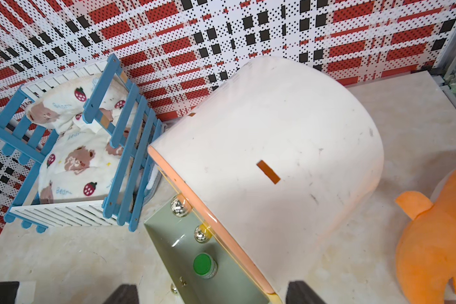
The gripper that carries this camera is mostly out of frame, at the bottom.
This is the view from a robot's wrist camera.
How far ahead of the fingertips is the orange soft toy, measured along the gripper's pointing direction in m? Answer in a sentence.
I'd say 0.144 m.
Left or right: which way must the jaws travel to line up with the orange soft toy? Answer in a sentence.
I'm going with right.
